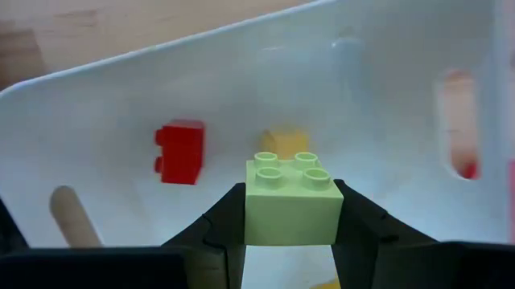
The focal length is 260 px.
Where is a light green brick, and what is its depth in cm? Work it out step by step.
Pixel: (291, 201)
Edge pixels: (245, 199), (343, 199)
Apparent size = 343 - 245 = 98 px
Actual size ≈ 3.2 cm
Depth = focal length · actual size / apparent size = 260 · 3.2 / 98 = 8.5 cm
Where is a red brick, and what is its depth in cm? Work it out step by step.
Pixel: (181, 151)
Edge pixels: (162, 151), (204, 152)
Apparent size = √((204 - 162)² + (152 - 151)²) = 42 px
Actual size ≈ 2.3 cm
Depth = focal length · actual size / apparent size = 260 · 2.3 / 42 = 14.2 cm
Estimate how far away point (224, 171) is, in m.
0.18
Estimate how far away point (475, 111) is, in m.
0.20
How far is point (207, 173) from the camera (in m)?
0.18
